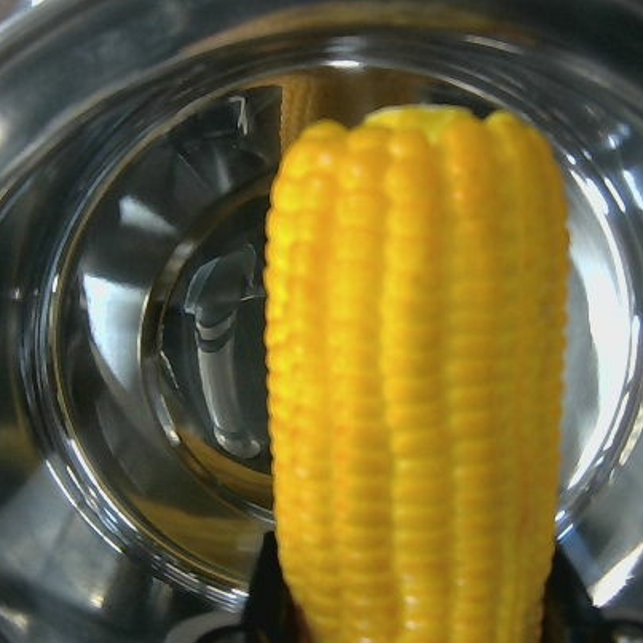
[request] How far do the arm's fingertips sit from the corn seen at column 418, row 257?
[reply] ~8.5 centimetres
